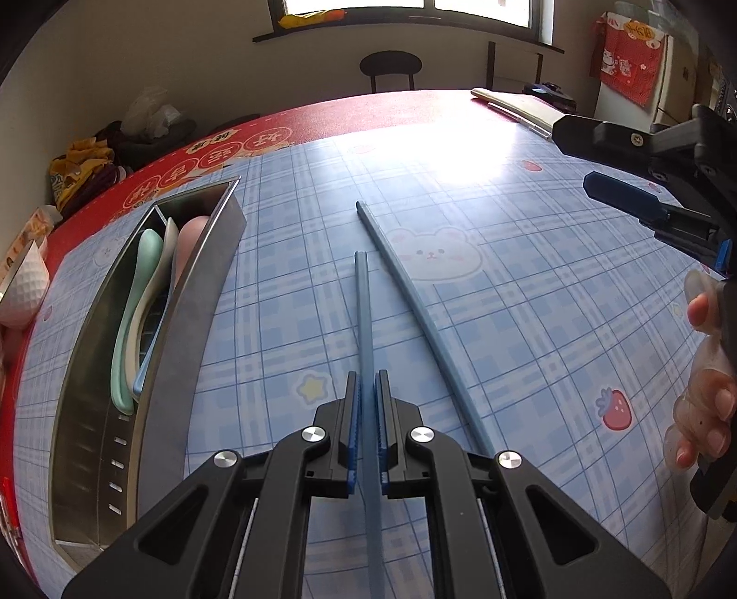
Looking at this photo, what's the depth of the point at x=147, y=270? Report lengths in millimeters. 158 millimeters
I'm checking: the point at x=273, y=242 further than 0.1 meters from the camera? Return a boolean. true
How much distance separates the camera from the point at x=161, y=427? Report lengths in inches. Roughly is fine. 4 inches
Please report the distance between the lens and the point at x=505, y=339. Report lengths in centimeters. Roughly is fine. 14 centimeters
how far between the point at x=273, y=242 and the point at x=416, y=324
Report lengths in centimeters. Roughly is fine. 12 centimeters
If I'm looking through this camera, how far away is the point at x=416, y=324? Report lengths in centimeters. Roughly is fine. 15 centimeters
